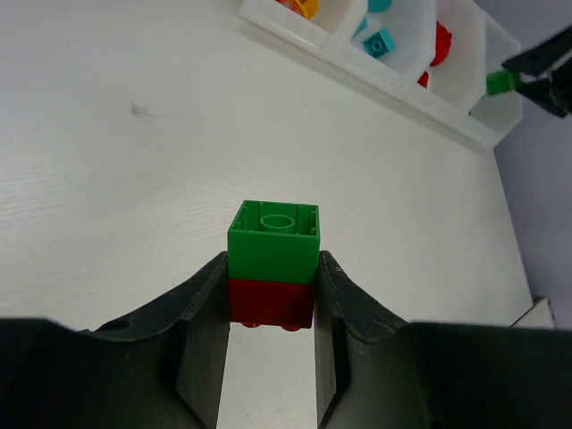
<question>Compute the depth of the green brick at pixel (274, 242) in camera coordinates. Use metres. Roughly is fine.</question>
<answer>0.12</answer>
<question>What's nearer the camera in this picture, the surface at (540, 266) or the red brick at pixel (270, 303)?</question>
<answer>red brick at pixel (270, 303)</answer>
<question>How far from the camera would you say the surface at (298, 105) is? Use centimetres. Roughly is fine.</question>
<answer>42</answer>
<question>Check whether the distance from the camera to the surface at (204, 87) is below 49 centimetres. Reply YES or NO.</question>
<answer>YES</answer>
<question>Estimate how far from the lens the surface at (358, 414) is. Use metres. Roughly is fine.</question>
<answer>0.06</answer>
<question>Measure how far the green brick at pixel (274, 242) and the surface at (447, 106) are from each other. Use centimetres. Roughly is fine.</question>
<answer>49</answer>
